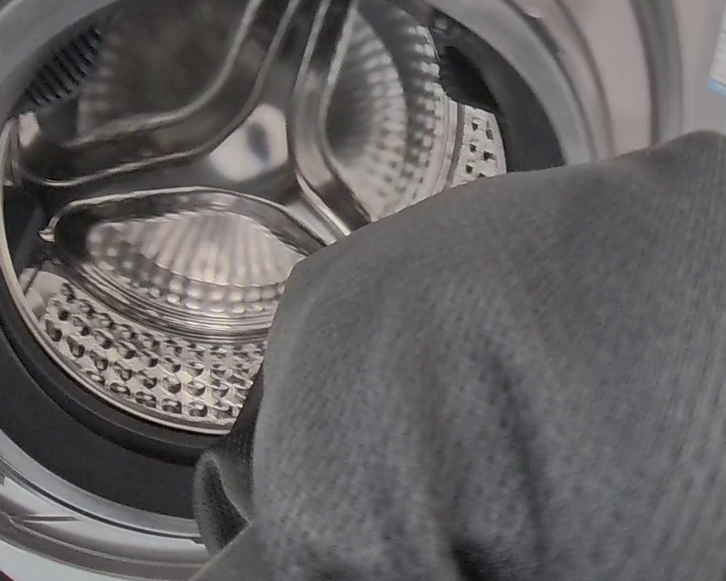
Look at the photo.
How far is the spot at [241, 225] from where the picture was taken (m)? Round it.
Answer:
About 0.43 meters.
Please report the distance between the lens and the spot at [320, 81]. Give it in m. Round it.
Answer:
About 0.35 meters.
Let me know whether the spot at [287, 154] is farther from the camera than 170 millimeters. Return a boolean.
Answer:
True
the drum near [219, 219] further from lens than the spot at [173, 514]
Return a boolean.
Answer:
True
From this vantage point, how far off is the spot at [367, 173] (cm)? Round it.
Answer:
About 43 centimeters.
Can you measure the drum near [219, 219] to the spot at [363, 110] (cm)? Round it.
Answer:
About 20 centimeters.
